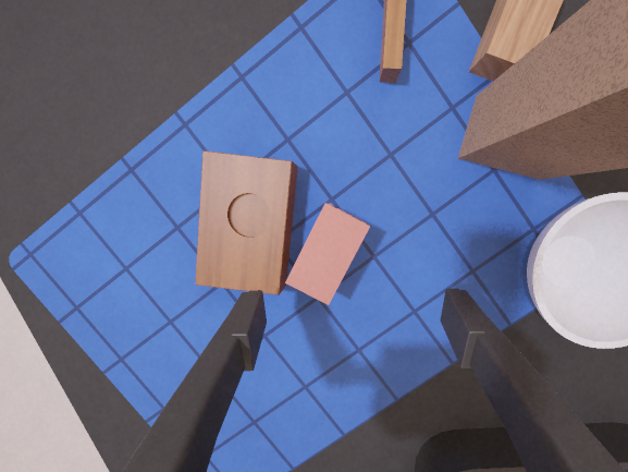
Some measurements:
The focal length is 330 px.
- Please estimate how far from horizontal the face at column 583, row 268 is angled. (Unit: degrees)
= 0
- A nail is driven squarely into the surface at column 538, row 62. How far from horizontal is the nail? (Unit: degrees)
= 0
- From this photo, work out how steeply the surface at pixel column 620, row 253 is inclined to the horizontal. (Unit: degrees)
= 49
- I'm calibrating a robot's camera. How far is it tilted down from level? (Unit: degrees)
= 83
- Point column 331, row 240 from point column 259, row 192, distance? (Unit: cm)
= 5.6
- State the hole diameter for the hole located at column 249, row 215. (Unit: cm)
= 2.8
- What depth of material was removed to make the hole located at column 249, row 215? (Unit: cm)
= 0.4
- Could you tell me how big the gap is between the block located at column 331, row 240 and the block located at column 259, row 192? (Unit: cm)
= 0.5
